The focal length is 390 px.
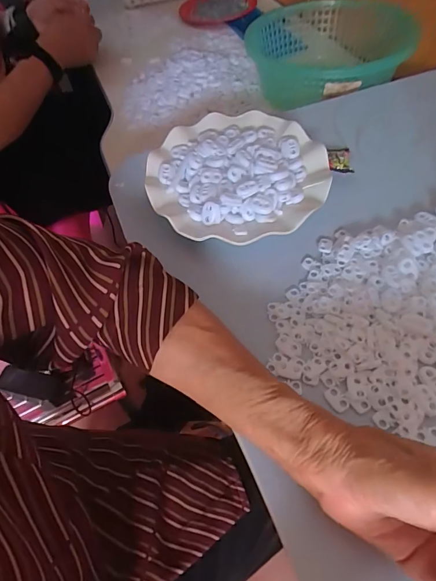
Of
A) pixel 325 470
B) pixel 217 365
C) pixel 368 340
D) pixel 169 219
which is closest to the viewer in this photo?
pixel 325 470

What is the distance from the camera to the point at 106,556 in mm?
343

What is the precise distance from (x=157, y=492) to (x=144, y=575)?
0.069 m

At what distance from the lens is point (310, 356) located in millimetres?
299

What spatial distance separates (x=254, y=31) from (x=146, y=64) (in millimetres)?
252

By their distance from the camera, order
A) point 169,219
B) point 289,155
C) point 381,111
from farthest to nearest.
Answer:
point 381,111
point 289,155
point 169,219

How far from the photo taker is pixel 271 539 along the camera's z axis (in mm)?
449

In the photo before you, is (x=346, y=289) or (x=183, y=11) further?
(x=183, y=11)

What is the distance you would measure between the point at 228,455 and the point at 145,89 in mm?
591

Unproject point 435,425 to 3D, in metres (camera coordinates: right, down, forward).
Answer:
(0.150, 0.093, 0.267)

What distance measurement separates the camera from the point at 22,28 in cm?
86.9

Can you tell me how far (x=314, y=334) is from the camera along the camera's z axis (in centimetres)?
30.8

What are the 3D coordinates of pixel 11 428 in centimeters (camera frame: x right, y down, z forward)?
(-13.4, 9.0, 25.2)

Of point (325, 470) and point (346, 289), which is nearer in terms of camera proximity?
point (325, 470)

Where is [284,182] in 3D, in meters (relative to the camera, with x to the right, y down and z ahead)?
(0.064, -0.105, 0.374)

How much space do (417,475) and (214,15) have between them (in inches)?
35.65

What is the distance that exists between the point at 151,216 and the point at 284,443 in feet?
0.788

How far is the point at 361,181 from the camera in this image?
0.495 meters

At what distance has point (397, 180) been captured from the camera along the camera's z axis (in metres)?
0.492

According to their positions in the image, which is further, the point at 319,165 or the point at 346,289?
the point at 319,165

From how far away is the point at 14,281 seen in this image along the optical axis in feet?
0.802

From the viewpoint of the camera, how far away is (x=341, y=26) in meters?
0.606

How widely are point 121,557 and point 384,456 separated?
27.4 cm
